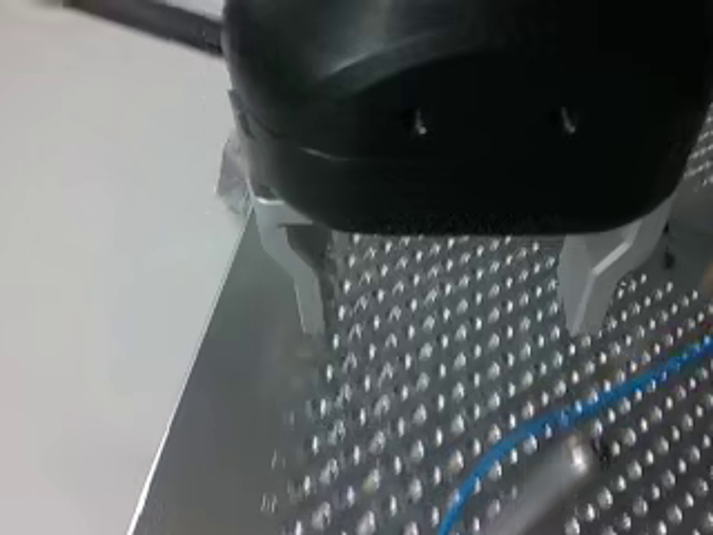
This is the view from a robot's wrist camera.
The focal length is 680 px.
how much further back is the surface at column 168, row 128 compared to the surface at column 56, row 286
Roughly 4.4 inches farther from the camera.

Find which of the surface at column 636, row 451 and the surface at column 417, row 509 lies farther from the camera.
I think the surface at column 636, row 451.

how far apart the surface at column 636, row 451 and the surface at column 342, row 411
About 6.4 inches apart.

I'm checking: the surface at column 689, row 366 further than 30 inches from the camera? (yes/no)
No.

What's the distance to the surface at column 56, row 322 from the camera position?
The camera is 13.1 inches from the surface at column 56, row 322.

